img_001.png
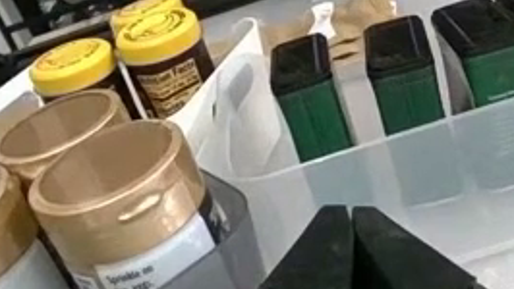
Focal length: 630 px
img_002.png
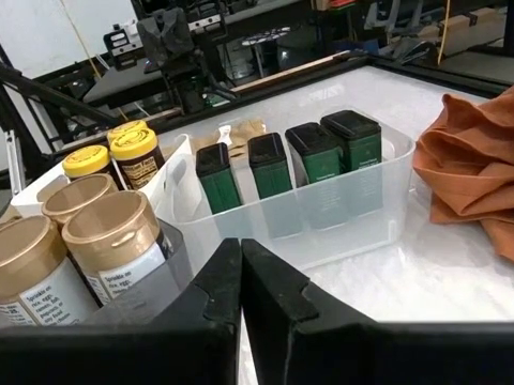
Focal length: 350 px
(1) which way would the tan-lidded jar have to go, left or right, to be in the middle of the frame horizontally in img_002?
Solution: right
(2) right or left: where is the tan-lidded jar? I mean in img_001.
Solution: left
